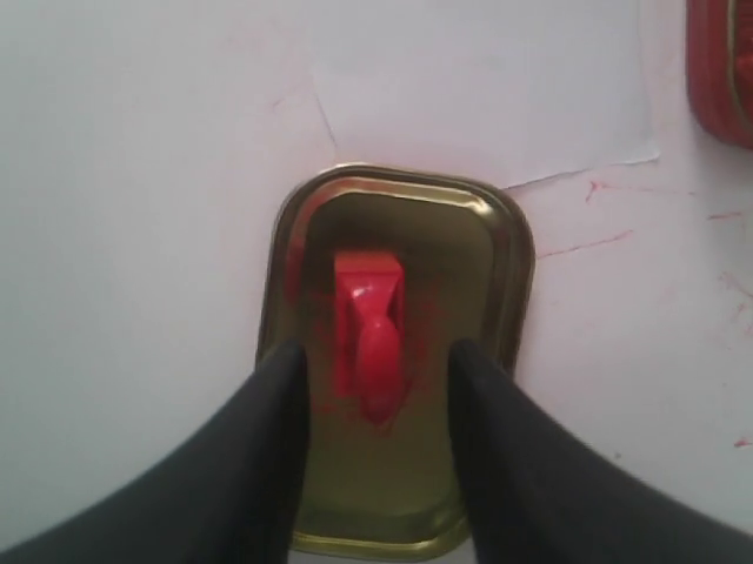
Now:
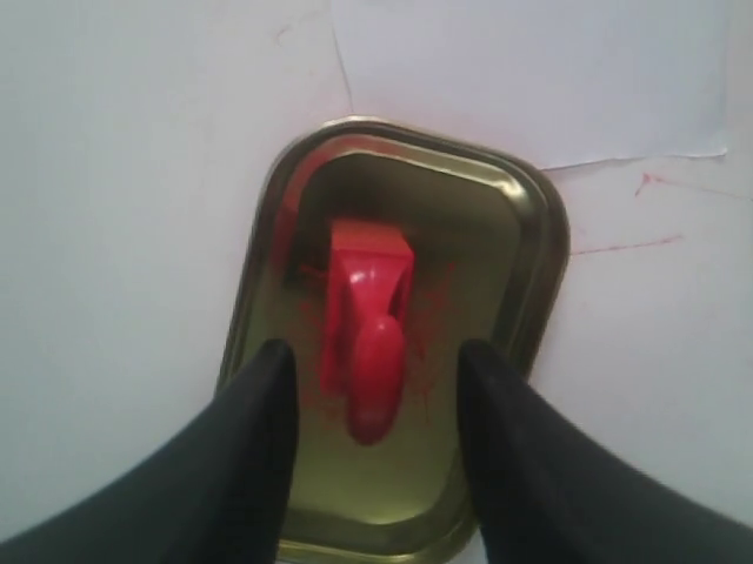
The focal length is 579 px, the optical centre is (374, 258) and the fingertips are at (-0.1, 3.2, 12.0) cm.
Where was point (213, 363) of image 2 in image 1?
[243, 374]
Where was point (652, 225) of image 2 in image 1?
[604, 224]
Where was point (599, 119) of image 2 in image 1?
[546, 141]
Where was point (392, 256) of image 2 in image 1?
[385, 273]
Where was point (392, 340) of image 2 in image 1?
[386, 334]
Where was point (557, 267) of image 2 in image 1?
[526, 270]
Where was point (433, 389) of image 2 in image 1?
[430, 386]
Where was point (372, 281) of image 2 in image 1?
[370, 294]
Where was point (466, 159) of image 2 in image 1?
[440, 187]
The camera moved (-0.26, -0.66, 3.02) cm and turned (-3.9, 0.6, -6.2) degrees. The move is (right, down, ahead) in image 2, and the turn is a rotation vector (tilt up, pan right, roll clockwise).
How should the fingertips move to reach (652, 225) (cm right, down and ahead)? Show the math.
Same point in image 1: (604, 224)
Lens distortion: small
With the camera's turn undone = (604, 224) rotated by (3.9, -0.6, 6.2) degrees = (603, 209)
Shift in x = 603 − 652 = -49 px
Pixels from centre = 603 − 374 = 229 px
Depth = (focal length × move right − pixels from centre × move ahead) ÷ shift = (579 × (-0.26) − 229 × 3.02) ÷ (-49) = (-150.54 − 691.58) ÷ (-49) = -842.12 ÷ (-49) = 17.2 cm
Right of the camera = (x − centre x) × depth ÷ focal length = (652 − 374) × 17.2 ÷ 579 = 8.3 cm
Down from the camera = (y − centre y) × depth ÷ focal length = (225 − 258) × 17.2 ÷ 579 = -1.0 cm
Offset = (right, down, depth) − fingertips = (8.3, -1.0, 17.2) − (-0.1, 3.2, 12.0) = (8.4, -4.2, 5.2) cm
If I closed now, would that point be between the fingertips? no
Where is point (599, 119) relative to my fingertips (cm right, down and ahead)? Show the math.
Same point in image 1: (546, 141)
Lens distortion: small
With the camera's turn undone = (546, 141) rotated by (3.9, -0.6, 6.2) degrees = (556, 119)
Shift in x = 556 − 599 = -43 px
Pixels from centre = 556 − 374 = 182 px
Depth = (focal length × move right − pixels from centre × move ahead) ÷ shift = (579 × (-0.26) − 182 × 3.02) ÷ (-43) = (-150.54 − 549.64) ÷ (-43) = -700.18 ÷ (-43) = 16.3 cm
Right of the camera = (x − centre x) × depth ÷ focal length = (599 − 374) × 16.3 ÷ 579 = 6.3 cm
Down from the camera = (y − centre y) × depth ÷ focal length = (119 − 258) × 16.3 ÷ 579 = -3.9 cm
Offset = (right, down, depth) − fingertips = (6.3, -3.9, 16.3) − (-0.1, 3.2, 12.0) = (6.4, -7.1, 4.3) cm
If I closed now, would that point be between the fingertips? no
